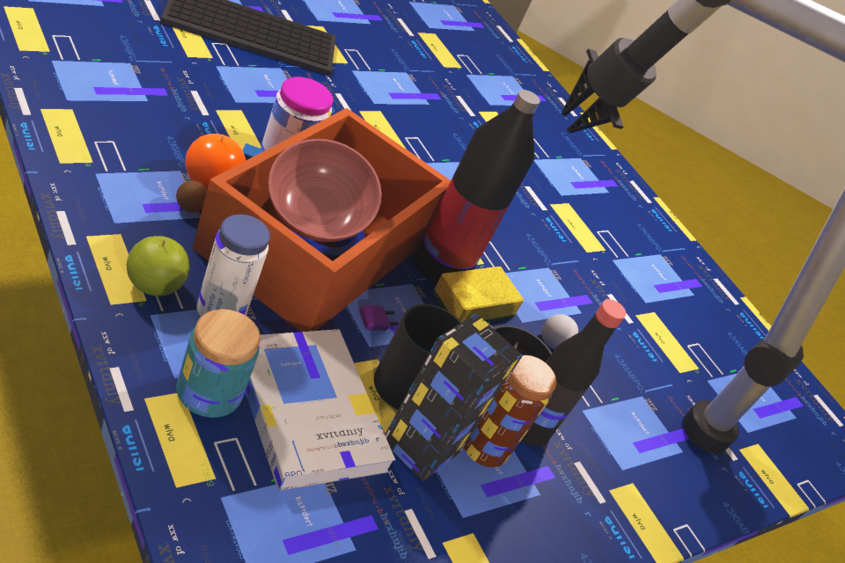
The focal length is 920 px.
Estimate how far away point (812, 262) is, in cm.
111.3
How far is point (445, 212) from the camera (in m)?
1.275
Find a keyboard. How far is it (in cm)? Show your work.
Pixel: (253, 32)
Endpoints: (167, 3), (332, 55)
Size in pixels = √((332 − 167)² + (55 − 3)²) = 173 px
True size ≈ 29.7 cm
Depth = focal length × true size ÷ size in pixels = 920 × 29.7 ÷ 173 = 157.9 cm
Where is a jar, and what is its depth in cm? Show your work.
Pixel: (218, 362)
Endpoints: (201, 414), (235, 311)
Size in pixels = √((235 − 201)² + (414 − 311)²) = 108 px
True size ≈ 12.2 cm
Depth = focal length × true size ÷ size in pixels = 920 × 12.2 ÷ 108 = 103.9 cm
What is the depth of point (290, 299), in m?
1.161
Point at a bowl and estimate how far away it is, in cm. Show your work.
Pixel: (324, 190)
Endpoints: (284, 150), (363, 229)
Size in pixels = √((363 − 284)² + (229 − 150)²) = 112 px
True size ≈ 14.4 cm
Depth = focal length × true size ÷ size in pixels = 920 × 14.4 ÷ 112 = 118.3 cm
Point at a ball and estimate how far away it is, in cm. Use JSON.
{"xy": [191, 195], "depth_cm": 123.3}
